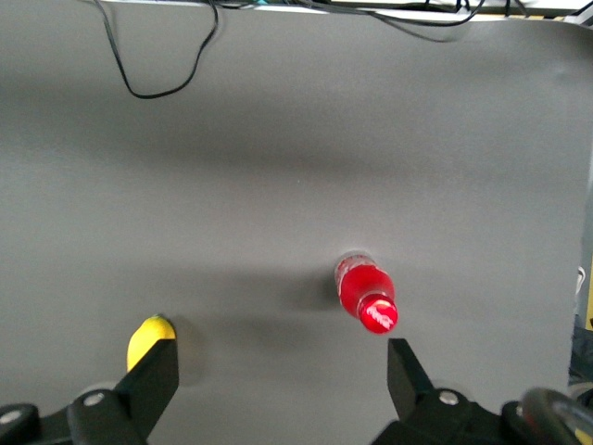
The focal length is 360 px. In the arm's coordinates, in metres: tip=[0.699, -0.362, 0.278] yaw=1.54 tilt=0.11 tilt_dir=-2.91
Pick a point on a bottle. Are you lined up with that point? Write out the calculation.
Bottle: at (367, 296)
Where the gripper would land: (301, 262)
Gap right in the picture: about 0.054 m
Gap up in the picture: about -0.004 m
Picture right, in the arm's axes = (cos(yaw), sin(yaw)) = (cos(1.54), sin(1.54)) = (0.031, 1.000)
Picture up, in the arm's axes = (-sin(yaw), cos(yaw)) = (-1.000, 0.031)
Move = gap right * picture right + gap up * picture up = 0.054 * (0.031, 1.000) + (-0.004) * (-1.000, 0.031) = (0.006, 0.054) m
Goal = tip + move = (0.699, -0.362) + (0.006, 0.054) = (0.705, -0.308) m
Distance to move = sqrt(0.006^2 + 0.054^2) = 0.054 m
Lined up (within 0.02 m)? 0.054 >= 0.02, so no
